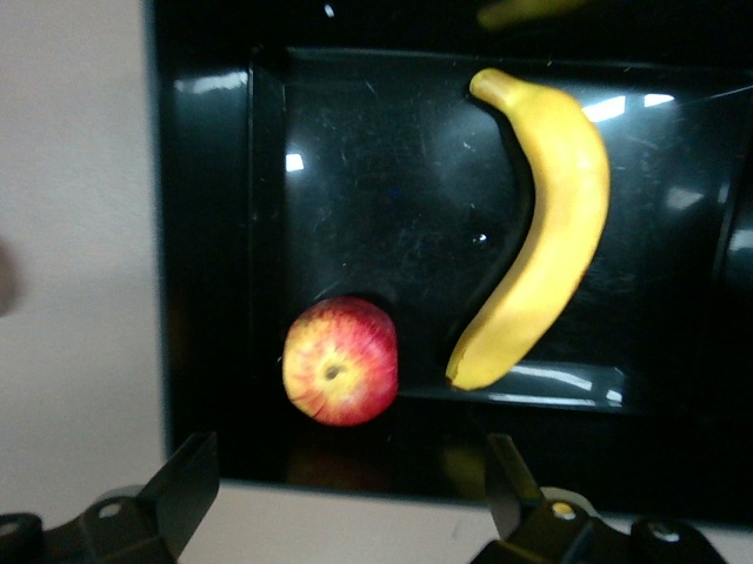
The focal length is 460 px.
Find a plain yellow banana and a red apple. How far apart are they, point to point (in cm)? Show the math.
Plain yellow banana: at (547, 222), depth ≈ 25.1 cm
Red apple: at (341, 361), depth ≈ 24.5 cm
Difference across the image ≈ 13.6 cm
Depth difference = 25.1 - 24.5 = 0.6 cm
Distance = sqrt(difference across the image^2 + depth difference^2) = sqrt(13.6^2 + 0.6^2) = 13.6 cm
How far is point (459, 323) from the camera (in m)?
0.304
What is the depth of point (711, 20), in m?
0.208
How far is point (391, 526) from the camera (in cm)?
34.5
